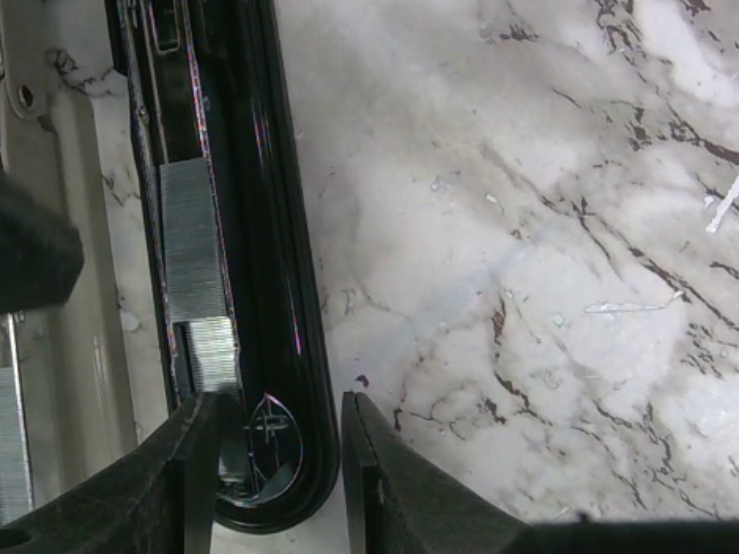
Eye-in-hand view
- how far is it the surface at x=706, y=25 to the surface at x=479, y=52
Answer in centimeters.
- 4.7 cm
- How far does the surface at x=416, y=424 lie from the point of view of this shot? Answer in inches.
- 6.5 in
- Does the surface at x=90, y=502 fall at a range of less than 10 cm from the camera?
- Yes
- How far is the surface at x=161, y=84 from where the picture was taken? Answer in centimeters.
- 14.6 cm
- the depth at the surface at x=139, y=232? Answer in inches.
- 6.8 in
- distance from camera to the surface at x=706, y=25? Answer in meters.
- 0.153 m
